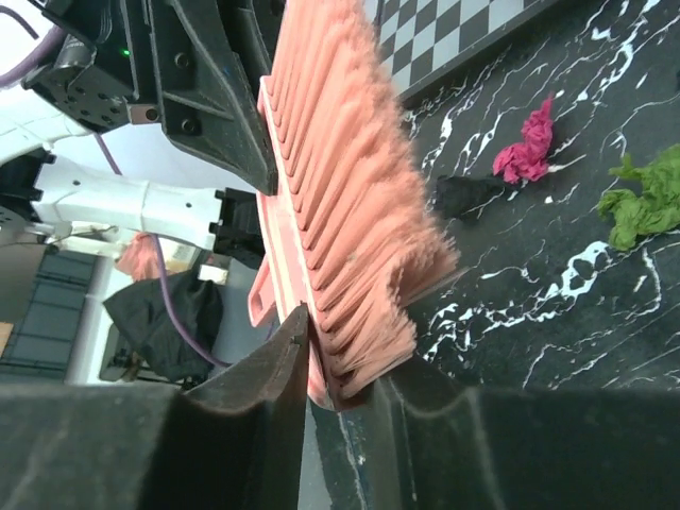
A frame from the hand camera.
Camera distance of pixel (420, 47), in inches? ~18.7 in
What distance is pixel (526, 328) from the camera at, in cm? ~30.2 cm
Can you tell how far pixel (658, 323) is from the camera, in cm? ~23.6 cm
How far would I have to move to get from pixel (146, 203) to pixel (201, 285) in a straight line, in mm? ~395 mm
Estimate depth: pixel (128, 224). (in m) ~0.490 m
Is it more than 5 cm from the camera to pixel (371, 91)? yes
